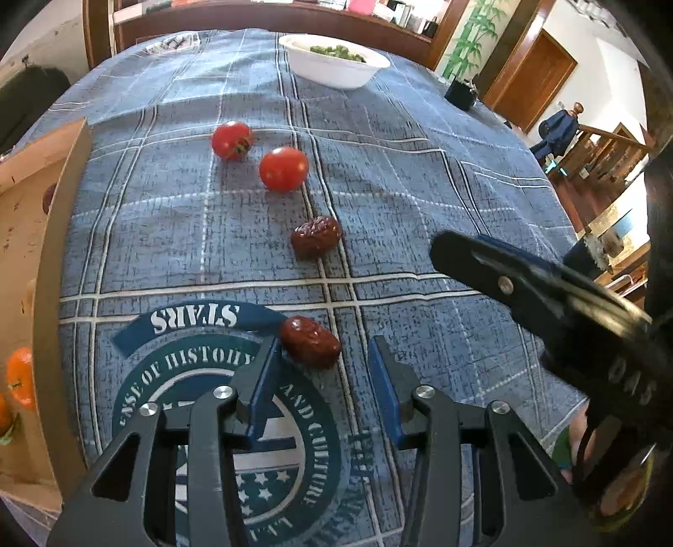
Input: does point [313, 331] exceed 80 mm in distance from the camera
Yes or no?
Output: Yes.
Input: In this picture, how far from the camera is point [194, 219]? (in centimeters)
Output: The depth is 15 cm.
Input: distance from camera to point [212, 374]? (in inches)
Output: It's about 4 in away.
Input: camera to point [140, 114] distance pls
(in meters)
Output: Approximately 0.18 m.
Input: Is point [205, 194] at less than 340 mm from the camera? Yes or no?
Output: Yes.
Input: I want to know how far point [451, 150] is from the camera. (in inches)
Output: The depth is 10 in.
